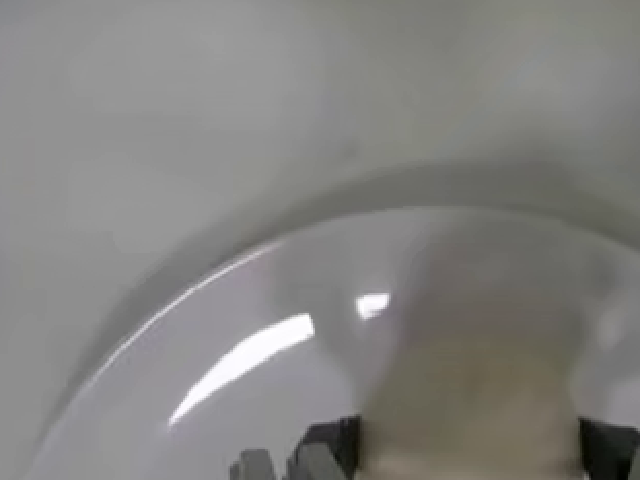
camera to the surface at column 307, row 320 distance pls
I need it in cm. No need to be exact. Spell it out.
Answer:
Twenty-five centimetres.
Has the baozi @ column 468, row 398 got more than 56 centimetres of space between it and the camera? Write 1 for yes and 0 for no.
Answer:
0
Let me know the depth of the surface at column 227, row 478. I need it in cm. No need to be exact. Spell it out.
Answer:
Twenty-six centimetres.
